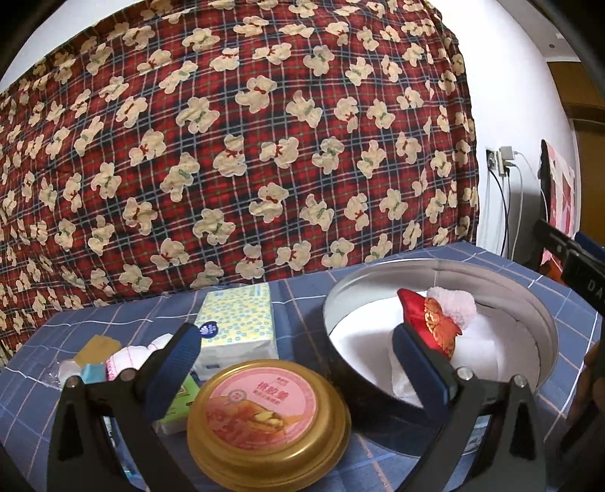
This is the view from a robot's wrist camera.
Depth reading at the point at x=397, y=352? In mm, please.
101 millimeters
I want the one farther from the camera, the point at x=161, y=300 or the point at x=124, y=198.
the point at x=161, y=300
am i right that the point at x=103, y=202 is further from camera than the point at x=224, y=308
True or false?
true
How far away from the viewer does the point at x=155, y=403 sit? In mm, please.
60 millimeters
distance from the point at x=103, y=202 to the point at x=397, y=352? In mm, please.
491 millimeters
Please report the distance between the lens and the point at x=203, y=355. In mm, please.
205 millimeters
